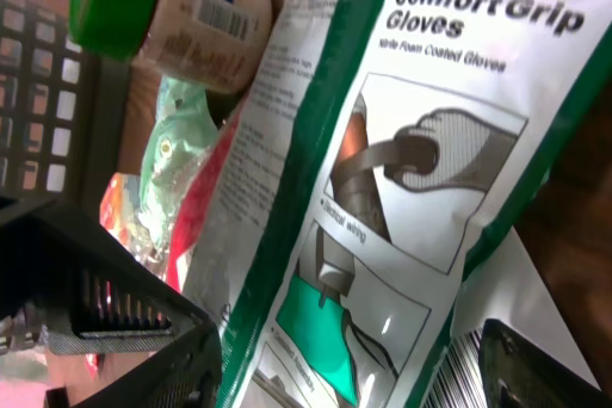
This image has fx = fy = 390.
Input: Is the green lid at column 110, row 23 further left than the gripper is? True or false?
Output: True.
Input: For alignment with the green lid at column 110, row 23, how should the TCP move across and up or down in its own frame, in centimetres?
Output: Go 10.3 centimetres left and 7.7 centimetres up.
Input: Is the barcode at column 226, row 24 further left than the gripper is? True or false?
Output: True.
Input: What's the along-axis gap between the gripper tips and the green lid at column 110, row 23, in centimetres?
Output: Approx. 11.5 centimetres.
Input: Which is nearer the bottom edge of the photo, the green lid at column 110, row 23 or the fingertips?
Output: The fingertips are closer to the bottom edge than the green lid at column 110, row 23.
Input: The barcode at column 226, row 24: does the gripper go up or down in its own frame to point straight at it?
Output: Go up.
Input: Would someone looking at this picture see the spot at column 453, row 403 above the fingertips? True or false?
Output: False.
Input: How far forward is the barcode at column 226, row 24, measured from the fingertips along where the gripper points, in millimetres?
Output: Something like 141 millimetres.
